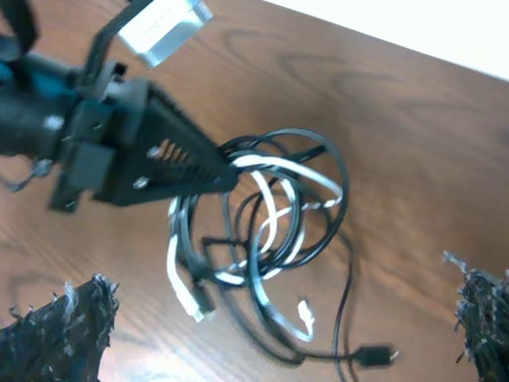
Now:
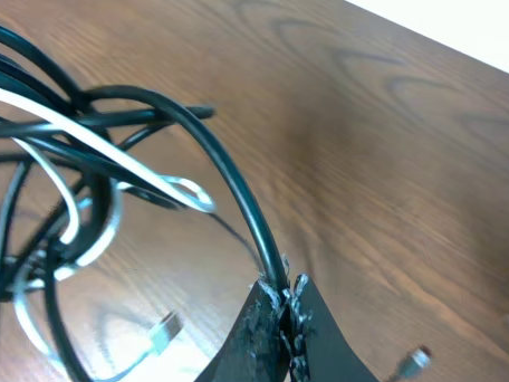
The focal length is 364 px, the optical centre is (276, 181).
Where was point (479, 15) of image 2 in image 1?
[410, 9]
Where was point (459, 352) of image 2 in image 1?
[421, 325]
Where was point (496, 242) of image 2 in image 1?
[447, 219]
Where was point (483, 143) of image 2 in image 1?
[429, 127]
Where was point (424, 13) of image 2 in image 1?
[362, 13]
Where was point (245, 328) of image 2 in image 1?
on the gripper
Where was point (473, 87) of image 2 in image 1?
[415, 77]
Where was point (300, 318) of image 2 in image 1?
on the gripper
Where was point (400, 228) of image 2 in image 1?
[357, 215]
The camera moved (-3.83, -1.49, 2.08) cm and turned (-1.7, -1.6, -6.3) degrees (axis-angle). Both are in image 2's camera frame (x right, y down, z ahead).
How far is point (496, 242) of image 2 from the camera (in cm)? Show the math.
Match in image 1: (447, 219)
Lens distortion: small
Without the rotation = (447, 219) rotated by (1.7, 1.6, 6.3) degrees = (454, 228)
Parallax in x = 454 - 496 = -42 px
Pixels from centre = 454 - 276 = 178 px
Depth = (focal length · move right - pixels from centre · move ahead) / parallax = (364 · (-3.83) - 178 · 2.08) / (-42) = (-1394.12 - 370.24) / (-42) = -1764.36 / (-42) = 42.0 cm
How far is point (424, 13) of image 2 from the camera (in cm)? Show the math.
Match in image 1: (362, 13)
Lens distortion: small
Without the rotation = (362, 13) rotated by (1.7, 1.6, 6.3) degrees = (393, 10)
Parallax in x = 393 - 424 = -31 px
Pixels from centre = 393 - 276 = 117 px
Depth = (focal length · move right - pixels from centre · move ahead) / parallax = (364 · (-3.83) - 117 · 2.08) / (-31) = (-1394.12 - 243.36) / (-31) = -1637.48 / (-31) = 52.8 cm
